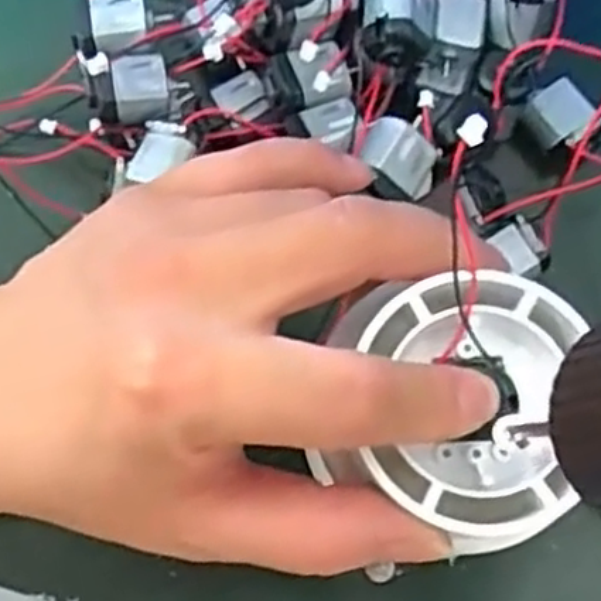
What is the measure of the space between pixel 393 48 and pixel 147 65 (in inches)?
2.77

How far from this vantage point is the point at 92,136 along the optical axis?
27.4cm

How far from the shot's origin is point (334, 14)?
26.5 cm

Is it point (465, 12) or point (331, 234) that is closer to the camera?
point (331, 234)

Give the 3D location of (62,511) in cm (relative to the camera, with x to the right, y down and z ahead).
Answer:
(-5.2, 4.6, 20.4)

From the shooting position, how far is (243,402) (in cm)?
17.1

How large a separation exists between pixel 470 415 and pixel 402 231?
0.040 meters

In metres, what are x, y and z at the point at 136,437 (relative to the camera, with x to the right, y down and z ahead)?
(-0.031, 0.026, 0.176)

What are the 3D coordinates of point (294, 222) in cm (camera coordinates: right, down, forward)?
(-0.1, -1.6, 18.9)

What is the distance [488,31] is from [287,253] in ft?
0.409

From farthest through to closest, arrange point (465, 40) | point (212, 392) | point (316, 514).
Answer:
1. point (465, 40)
2. point (316, 514)
3. point (212, 392)

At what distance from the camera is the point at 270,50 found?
269 mm

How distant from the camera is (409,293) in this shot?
0.198m

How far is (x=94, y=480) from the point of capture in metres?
0.188

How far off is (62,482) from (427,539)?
0.076 metres

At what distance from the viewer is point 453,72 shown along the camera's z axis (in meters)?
0.277

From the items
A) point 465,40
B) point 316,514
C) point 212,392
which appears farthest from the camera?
point 465,40

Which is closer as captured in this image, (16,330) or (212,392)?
(212,392)

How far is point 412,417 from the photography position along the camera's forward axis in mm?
178

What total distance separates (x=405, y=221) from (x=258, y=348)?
4.4 cm

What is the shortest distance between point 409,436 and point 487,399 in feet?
0.069

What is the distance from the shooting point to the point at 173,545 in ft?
0.652
